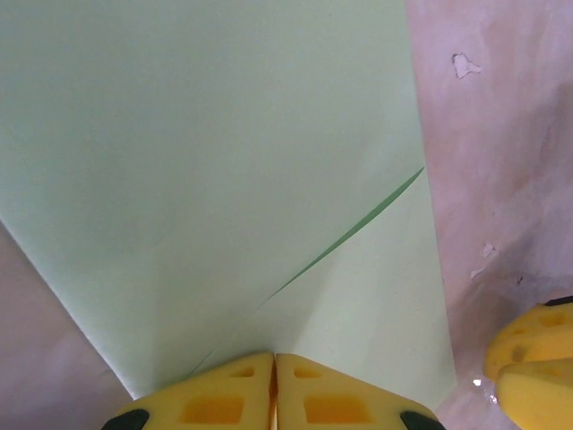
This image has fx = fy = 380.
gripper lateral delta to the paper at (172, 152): left 0.7 inches
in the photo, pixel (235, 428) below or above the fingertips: below
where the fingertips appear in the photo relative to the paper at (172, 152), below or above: below
